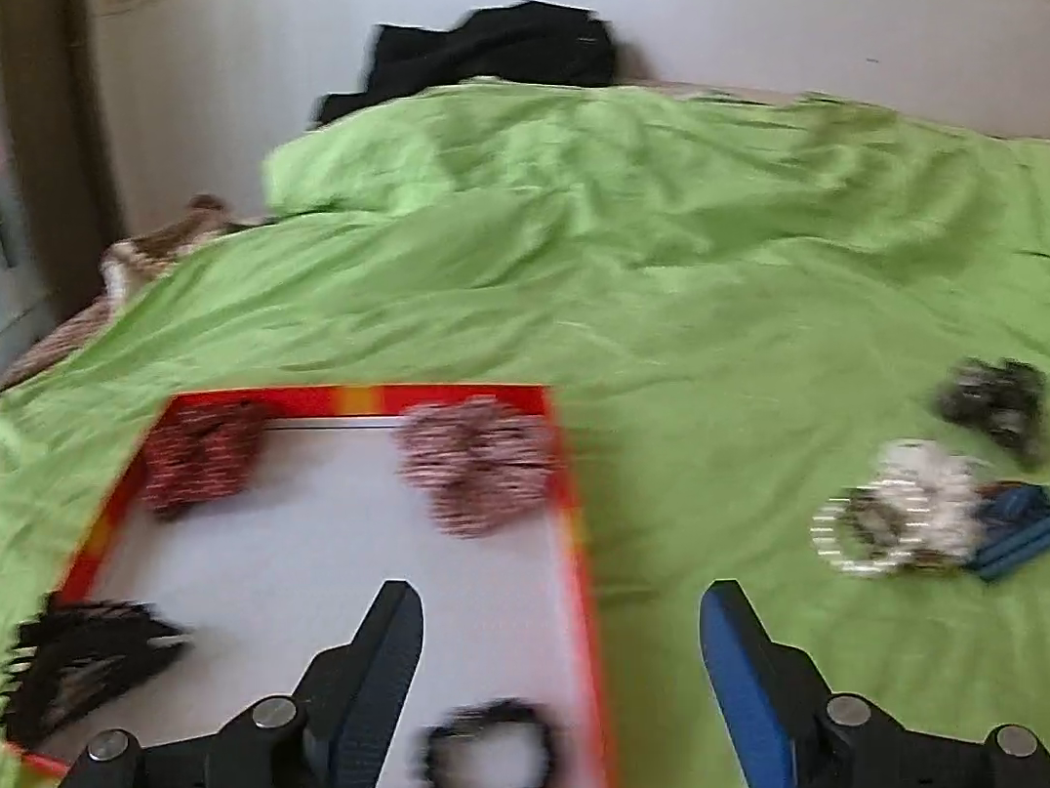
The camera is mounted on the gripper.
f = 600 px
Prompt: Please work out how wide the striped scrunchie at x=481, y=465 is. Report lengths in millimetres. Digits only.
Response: 84

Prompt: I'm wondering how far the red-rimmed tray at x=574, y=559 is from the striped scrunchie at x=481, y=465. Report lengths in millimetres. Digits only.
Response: 72

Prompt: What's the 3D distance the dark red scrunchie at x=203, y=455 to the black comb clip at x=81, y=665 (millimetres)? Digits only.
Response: 146

